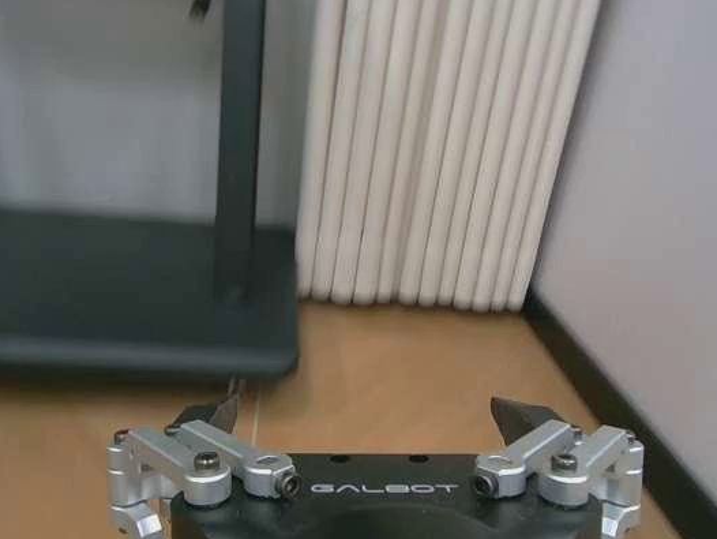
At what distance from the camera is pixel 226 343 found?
58.8cm

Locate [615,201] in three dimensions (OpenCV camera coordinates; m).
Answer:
(0.330, -0.087, 0.697)

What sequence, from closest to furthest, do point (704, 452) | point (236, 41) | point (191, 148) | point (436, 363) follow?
1. point (704, 452)
2. point (236, 41)
3. point (436, 363)
4. point (191, 148)

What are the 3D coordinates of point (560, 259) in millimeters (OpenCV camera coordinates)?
(309, -14, 824)

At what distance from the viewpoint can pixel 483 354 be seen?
2.689 ft

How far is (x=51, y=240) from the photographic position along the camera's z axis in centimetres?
78.2

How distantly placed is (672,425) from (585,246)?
0.275 m

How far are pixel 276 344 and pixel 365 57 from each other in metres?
0.392

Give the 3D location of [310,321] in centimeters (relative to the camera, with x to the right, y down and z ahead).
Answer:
(-7.5, 8.1, 82.5)

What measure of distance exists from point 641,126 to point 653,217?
0.385 ft

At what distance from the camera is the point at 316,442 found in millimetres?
593

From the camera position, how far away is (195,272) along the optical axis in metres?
0.745

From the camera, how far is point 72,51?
811 mm

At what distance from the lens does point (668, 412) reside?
1.886 feet

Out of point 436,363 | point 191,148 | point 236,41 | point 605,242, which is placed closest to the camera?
point 236,41

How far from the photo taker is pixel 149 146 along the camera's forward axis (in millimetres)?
877

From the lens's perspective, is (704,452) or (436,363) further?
(436,363)

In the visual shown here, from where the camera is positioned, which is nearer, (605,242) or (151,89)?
(605,242)

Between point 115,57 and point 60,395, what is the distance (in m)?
0.525

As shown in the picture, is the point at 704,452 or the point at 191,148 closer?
the point at 704,452

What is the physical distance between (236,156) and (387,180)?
0.242m

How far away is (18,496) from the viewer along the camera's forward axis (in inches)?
18.54

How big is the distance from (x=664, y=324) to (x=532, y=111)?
0.337 m
